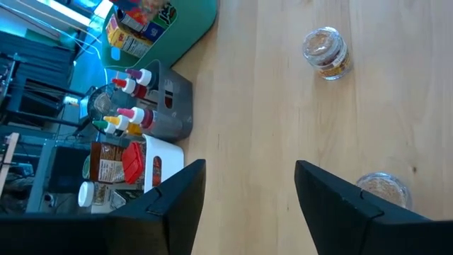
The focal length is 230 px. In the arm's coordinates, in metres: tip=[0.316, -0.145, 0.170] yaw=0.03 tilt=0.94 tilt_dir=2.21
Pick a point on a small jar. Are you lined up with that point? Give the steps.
Small jar: at (326, 54)
Spot straight below the gripper: (343, 196)
Gap right in the picture ≈ 0.021 m (measured in the arm's xy plane; from this camera angle, the point appears left of the landing spot)
Gap up in the picture ≈ 0.135 m
Picture right, in the arm's axes = (cos(yaw), sin(yaw)) = (cos(0.03), sin(0.03)) = (1.000, 0.030)
Picture up, in the arm's axes = (-sin(yaw), cos(yaw)) = (-0.030, 1.000)
Move = gap right * picture right + gap up * picture up = 0.021 * (1.000, 0.030) + 0.135 * (-0.030, 1.000) = (0.017, 0.136) m
Target = tip + move = (0.316, -0.145) + (0.017, 0.136) = (0.333, -0.009) m
Length of the move = sqrt(0.017^2 + 0.136^2) = 0.137 m
Lined up (within 0.02 m)? 0.137 >= 0.02, so no
